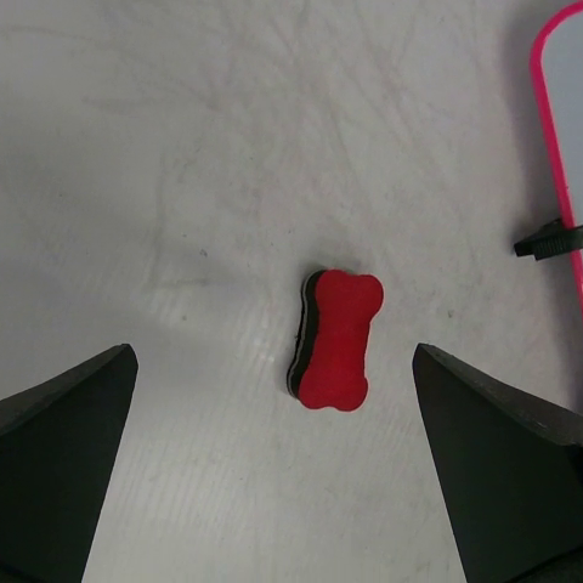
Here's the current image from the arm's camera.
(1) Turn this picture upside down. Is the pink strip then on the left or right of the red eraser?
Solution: Left.
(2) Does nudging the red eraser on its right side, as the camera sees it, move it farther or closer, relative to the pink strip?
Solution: Farther.
